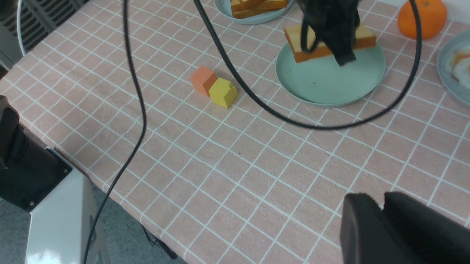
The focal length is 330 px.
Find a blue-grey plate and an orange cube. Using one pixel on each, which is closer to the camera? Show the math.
Blue-grey plate: at (260, 18), depth ≈ 70.0 cm
Orange cube: at (203, 77), depth ≈ 59.8 cm
Comparison: 59.8 < 70.0
Closer to the camera: orange cube
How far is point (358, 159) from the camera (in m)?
0.507
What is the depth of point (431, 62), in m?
0.576
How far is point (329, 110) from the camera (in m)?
0.564
